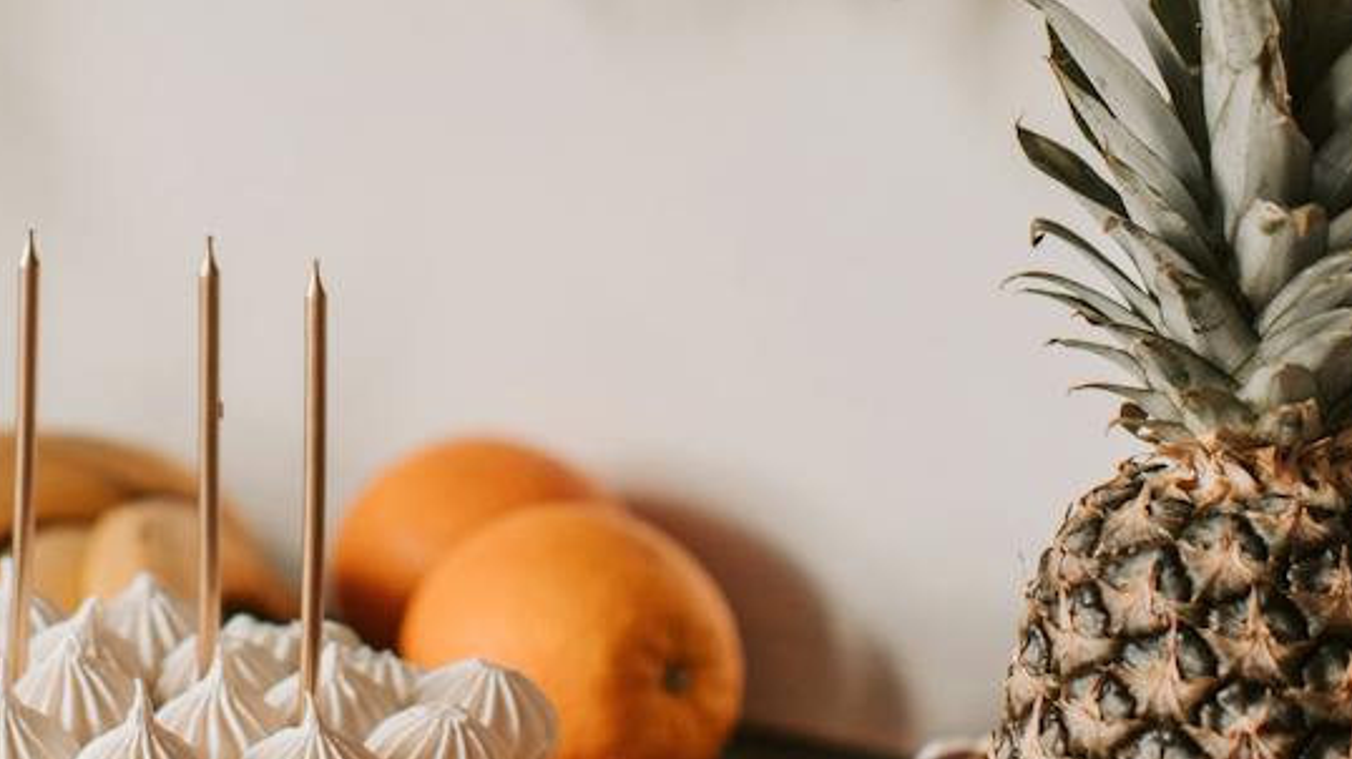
The camera sees the gold taper candle at x=26, y=461 at a depth of 1.4 m.
